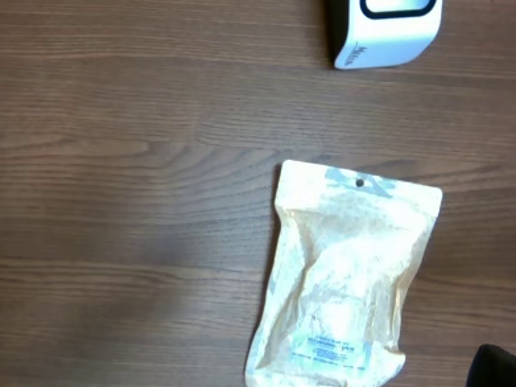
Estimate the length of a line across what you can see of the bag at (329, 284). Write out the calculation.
Actual span ≈ 13.4 cm
Endpoints: (271, 274), (403, 298)
Span in the image = sqrt((403 - 271)^2 + (298 - 274)^2) = 134 px
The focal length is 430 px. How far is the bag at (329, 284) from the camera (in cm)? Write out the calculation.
Depth = focal length * actual span / span in the image = 430 * 13.4 / 134 = 43.0 cm
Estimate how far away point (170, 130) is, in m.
0.437
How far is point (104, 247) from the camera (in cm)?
42.7
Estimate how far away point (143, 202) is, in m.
0.432
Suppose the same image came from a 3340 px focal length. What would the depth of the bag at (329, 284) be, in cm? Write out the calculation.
Depth = focal length * actual span / span in the image = 3340 * 13.4 / 134 = 334.0 cm
